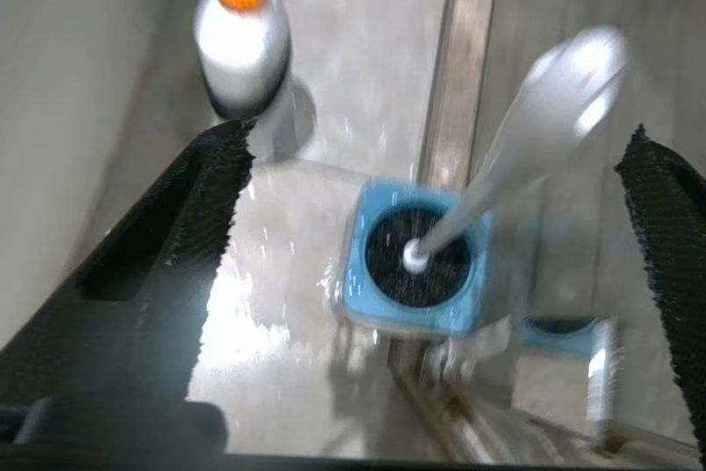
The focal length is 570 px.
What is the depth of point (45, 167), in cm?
42.1
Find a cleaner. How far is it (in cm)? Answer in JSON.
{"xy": [240, 14], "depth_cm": 35.5}
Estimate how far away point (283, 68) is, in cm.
42.0
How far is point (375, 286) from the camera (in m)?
0.42
